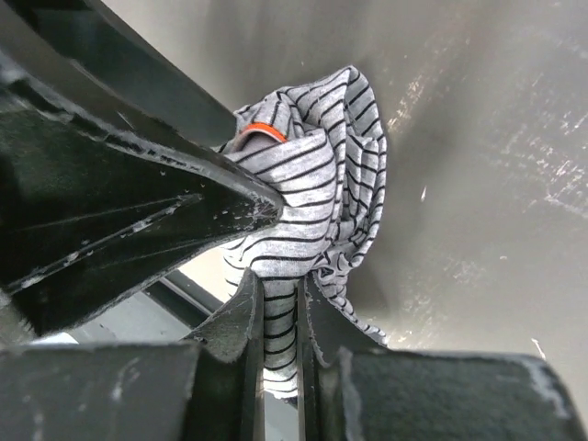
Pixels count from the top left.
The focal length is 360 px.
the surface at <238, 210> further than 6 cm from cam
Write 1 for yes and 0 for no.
1
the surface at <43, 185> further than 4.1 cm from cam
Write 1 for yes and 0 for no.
1
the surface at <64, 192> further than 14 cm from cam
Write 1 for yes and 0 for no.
0
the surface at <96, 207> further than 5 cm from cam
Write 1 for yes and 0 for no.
1
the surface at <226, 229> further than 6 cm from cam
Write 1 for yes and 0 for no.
1
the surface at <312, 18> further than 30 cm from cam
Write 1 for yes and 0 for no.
0
